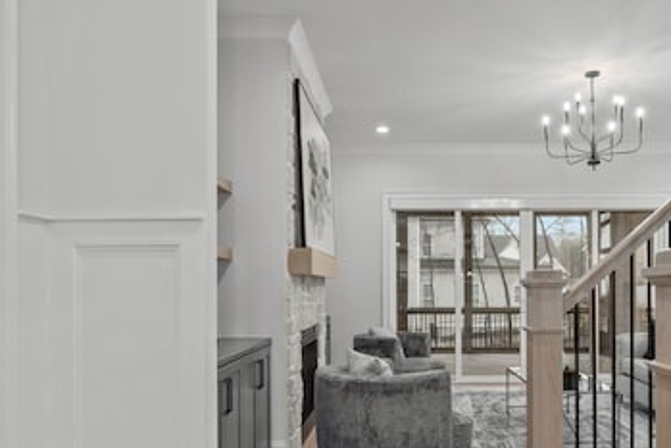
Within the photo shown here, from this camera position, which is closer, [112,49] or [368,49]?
[112,49]

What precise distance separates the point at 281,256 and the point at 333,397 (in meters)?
1.16

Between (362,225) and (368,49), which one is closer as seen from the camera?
(368,49)

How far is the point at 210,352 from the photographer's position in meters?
2.33

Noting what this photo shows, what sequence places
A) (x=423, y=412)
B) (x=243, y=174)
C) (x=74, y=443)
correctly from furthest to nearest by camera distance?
(x=243, y=174) → (x=423, y=412) → (x=74, y=443)

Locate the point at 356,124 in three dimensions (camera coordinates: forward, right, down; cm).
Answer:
(653, 24, -101)

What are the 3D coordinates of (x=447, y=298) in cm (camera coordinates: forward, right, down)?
(734, 136, 92)

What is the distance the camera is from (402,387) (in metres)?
3.09

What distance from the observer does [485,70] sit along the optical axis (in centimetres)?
498

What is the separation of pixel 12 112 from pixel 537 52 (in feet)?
11.9

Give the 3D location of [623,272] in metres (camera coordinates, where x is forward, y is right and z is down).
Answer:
(7.71, 3.76, 0.62)

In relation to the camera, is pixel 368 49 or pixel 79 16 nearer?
pixel 79 16

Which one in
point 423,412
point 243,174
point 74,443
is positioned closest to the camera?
point 74,443

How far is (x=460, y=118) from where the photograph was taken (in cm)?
626

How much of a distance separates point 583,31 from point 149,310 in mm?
3449

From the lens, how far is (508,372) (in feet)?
16.6

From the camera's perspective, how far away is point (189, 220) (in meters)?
2.34

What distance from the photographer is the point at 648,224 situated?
2.32 metres

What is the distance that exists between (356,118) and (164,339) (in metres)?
4.38

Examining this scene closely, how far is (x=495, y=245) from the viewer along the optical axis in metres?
7.38

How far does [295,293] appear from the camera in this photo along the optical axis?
4.31 metres

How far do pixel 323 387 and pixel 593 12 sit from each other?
2879mm

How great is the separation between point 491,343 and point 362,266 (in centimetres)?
183
